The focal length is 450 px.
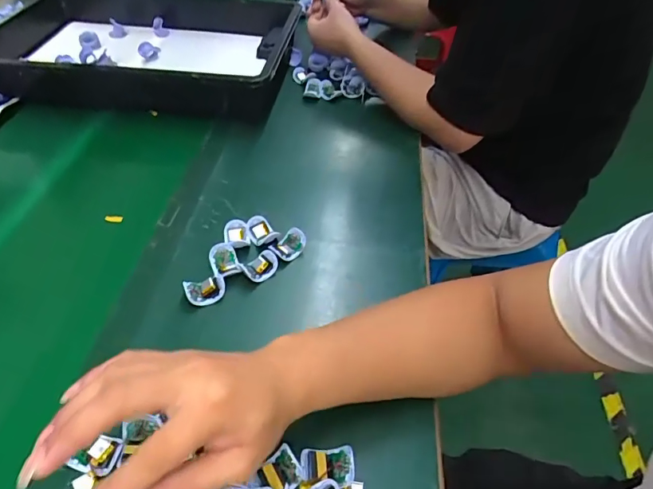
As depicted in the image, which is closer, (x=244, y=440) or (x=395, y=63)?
(x=244, y=440)

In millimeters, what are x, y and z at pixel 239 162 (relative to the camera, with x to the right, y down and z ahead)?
(-139, -132, 712)

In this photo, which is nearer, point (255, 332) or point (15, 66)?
point (255, 332)

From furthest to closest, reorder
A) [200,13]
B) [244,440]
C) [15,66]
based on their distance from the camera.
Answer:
[200,13], [15,66], [244,440]

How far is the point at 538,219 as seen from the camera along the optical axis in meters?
0.86

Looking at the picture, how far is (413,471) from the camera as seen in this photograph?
1.251 ft

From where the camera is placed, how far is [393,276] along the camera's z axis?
20.76 inches

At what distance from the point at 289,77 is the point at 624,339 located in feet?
2.27

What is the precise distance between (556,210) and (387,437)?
63.8cm

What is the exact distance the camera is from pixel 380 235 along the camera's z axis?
57.3 cm

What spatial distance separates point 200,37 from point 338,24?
0.40 meters

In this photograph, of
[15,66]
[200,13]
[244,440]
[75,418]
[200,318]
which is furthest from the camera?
[200,13]

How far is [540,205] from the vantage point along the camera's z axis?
0.86m

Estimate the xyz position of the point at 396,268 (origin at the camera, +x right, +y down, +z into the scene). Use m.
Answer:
(0.081, 0.028, 0.535)

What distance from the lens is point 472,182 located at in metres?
0.85

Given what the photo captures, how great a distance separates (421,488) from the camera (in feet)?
1.23

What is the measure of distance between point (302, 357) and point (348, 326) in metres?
0.06

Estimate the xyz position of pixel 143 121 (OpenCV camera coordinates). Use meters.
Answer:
(-0.320, -0.215, 0.765)

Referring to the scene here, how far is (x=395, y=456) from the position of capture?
384 millimetres

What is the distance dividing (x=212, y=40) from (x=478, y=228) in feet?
2.28

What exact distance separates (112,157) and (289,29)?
16.47 inches

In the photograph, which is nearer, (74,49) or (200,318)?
(200,318)

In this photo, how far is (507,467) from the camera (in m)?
0.54
